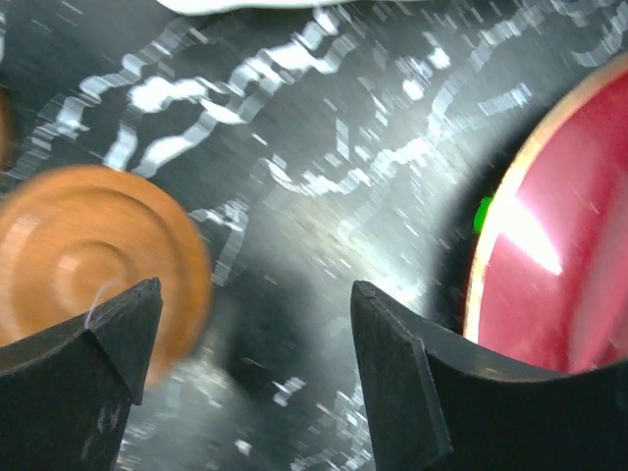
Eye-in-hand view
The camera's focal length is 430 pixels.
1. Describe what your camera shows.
Two black gripper fingers are over a dark surface with a worn-looking white pattern, with a round brown item on the left, a glossy red curved object with a pale rim on the right, and part of something white at the top.
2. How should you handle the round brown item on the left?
Grip it gently by its rim and keep it level as you lift it.
3. i need the depth for the spot at (312, 159)
Answer in cm. Roughly is fine. Leave out the unit.
21
4. Compute the depth of the spot at (521, 347) in camera coordinates. Answer in cm. Roughly is fine. Leave out the unit.
22
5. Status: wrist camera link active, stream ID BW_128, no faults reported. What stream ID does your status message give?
The stream ID is BW_128.
6. Less than 10 centimeters between the lens and the spot seen at (603, 216)?
no
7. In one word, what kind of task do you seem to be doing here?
Tidying
8. Given 16 centimeters, is the spot at (113, 401) nearer the camera than that?
yes
